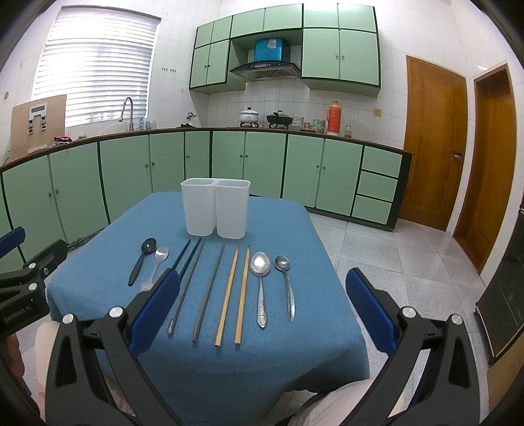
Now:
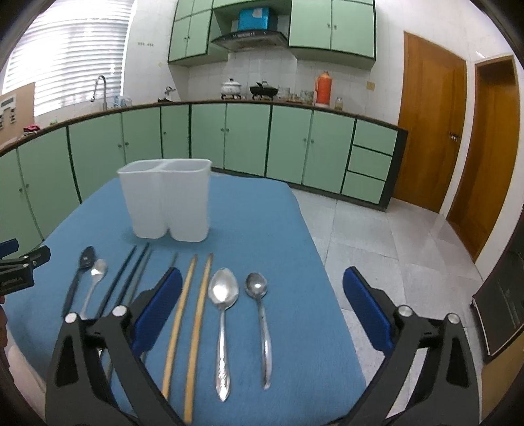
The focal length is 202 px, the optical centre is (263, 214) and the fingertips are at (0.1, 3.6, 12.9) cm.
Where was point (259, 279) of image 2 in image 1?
[284, 259]
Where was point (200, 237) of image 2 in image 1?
[241, 235]
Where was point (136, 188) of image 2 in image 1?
[194, 197]
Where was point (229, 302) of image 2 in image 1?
[264, 272]
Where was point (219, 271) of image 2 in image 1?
[257, 253]
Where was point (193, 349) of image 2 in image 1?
[241, 297]
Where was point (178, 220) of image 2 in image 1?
[225, 222]
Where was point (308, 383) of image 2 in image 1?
[319, 321]
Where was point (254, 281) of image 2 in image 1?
[281, 260]
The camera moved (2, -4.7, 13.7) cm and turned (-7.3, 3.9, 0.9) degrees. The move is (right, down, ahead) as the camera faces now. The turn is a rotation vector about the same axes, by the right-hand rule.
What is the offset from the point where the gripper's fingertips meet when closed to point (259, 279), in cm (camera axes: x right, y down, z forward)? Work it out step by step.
Match in image 1: (284, 259)
Lens distortion: small
Without the rotation = (284, 259) rotated by (7.3, -3.9, -0.9) degrees = (270, 232)
Parallax in y = 232 − 279 = -47 px
Pixels from centre = 232 − 214 = 18 px
Depth = (focal length × move down − pixels from centre × move ahead) ÷ parallax = (202 × (-4.7) − 18 × 13.7) ÷ (-47) = (-949.4 − 246.6) ÷ (-47) = -1196 ÷ (-47) = 25.4 cm
Right of the camera ≈ -0.5 cm
Down from the camera ≈ 8.5 cm
From the fingertips = (right, down, depth) − fingertips = (-0.5, 8.5, 25.4) − (0.1, 3.6, 12.9) = (-0.6, 4.9, 12.5) cm
Is that point where the fingertips would close? no
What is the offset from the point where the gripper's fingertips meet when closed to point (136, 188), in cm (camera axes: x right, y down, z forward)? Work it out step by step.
Match in image 1: (194, 197)
Lens distortion: too large to triangulate
Depth ≈ 25.8 cm
Right of the camera ≈ -19.1 cm
Down from the camera ≈ -3.9 cm
From the fingertips = (right, down, depth) − fingertips = (-19.1, -3.9, 25.8) − (0.1, 3.6, 12.9) = (-19.2, -7.5, 12.9) cm
Is that point where the fingertips would close? no
